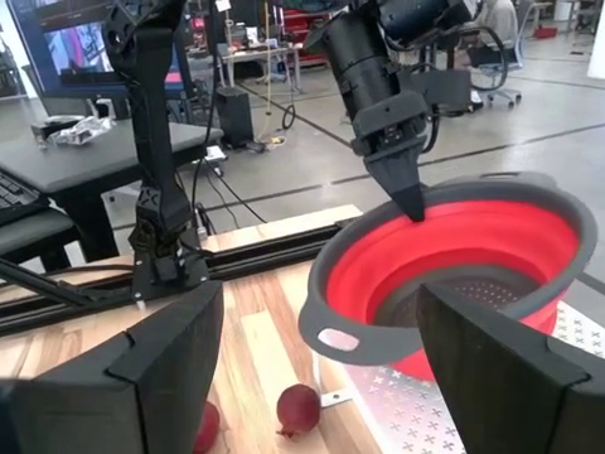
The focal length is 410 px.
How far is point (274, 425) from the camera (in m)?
0.448
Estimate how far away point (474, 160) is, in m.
3.393
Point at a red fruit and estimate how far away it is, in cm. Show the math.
Position in the image: (298, 404)
Edge pixels: (277, 411), (319, 411)
Size in the image = 319 - 277 = 42 px
True size ≈ 4.3 cm
Distance = focal length · true size / size in the image = 410 · 4.3 / 42 = 42.0 cm
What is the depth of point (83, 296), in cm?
65.8
